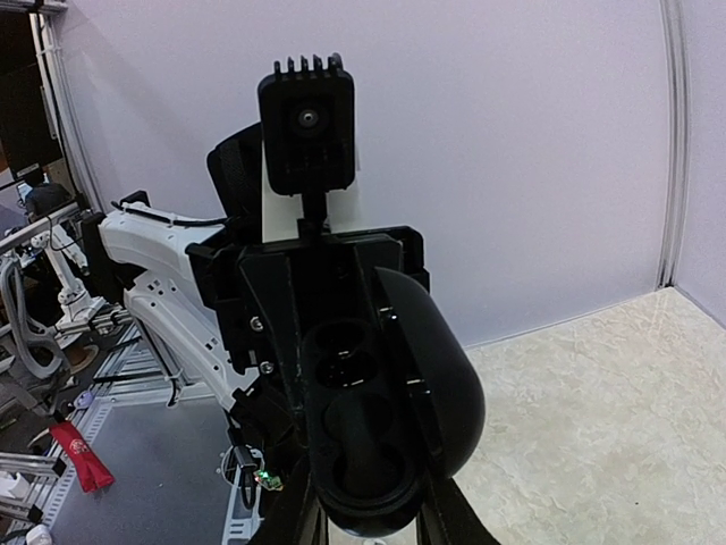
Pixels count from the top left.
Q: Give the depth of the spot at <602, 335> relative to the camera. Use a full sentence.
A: In this image, the depth of the spot at <602, 335> is roughly 56.2 centimeters.
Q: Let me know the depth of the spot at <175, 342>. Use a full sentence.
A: The estimated depth of the spot at <175, 342> from the camera is 42.6 centimeters.
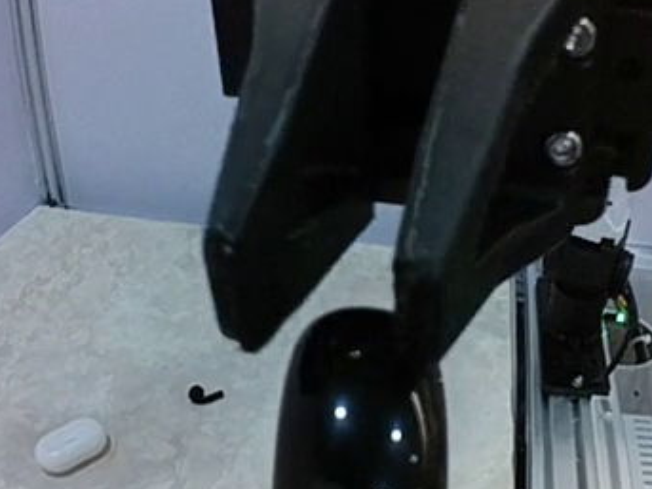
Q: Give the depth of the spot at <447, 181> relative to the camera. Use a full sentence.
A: In this image, the depth of the spot at <447, 181> is roughly 7.9 centimeters.
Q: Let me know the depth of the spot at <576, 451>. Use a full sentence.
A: The estimated depth of the spot at <576, 451> from the camera is 52.6 centimeters.
